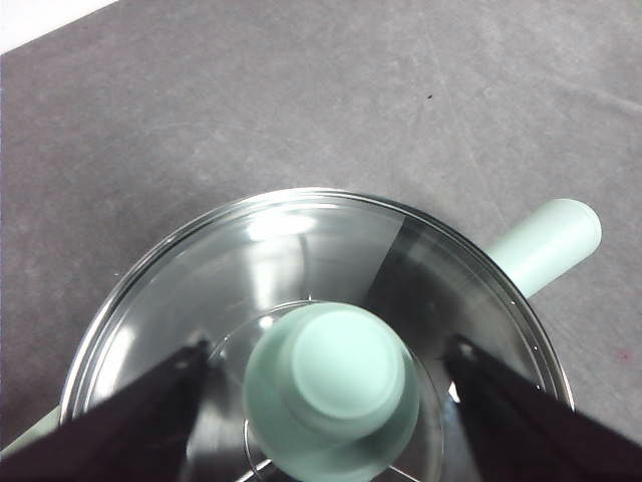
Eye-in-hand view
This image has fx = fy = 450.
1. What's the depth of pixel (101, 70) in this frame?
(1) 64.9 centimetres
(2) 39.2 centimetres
(2)
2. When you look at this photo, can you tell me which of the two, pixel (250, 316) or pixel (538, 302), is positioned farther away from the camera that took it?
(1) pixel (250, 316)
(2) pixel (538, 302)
(2)
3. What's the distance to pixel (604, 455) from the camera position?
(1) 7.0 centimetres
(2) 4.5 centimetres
(1)
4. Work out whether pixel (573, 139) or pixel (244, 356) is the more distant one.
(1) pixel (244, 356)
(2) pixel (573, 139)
(2)
